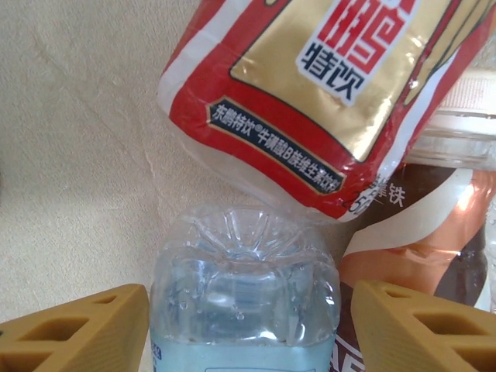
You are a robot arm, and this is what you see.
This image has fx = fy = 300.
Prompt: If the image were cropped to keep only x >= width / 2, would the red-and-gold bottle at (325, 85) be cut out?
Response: No.

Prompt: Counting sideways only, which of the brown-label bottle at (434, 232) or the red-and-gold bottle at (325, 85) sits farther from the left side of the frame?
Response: The brown-label bottle.

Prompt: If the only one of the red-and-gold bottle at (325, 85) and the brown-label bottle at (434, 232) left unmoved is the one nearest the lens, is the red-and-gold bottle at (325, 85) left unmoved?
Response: Yes.

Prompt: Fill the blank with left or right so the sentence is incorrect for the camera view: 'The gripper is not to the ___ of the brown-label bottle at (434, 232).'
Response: Left.

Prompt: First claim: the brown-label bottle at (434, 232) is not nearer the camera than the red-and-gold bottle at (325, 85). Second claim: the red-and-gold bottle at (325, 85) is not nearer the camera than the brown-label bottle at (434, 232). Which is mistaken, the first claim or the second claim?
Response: The second claim.

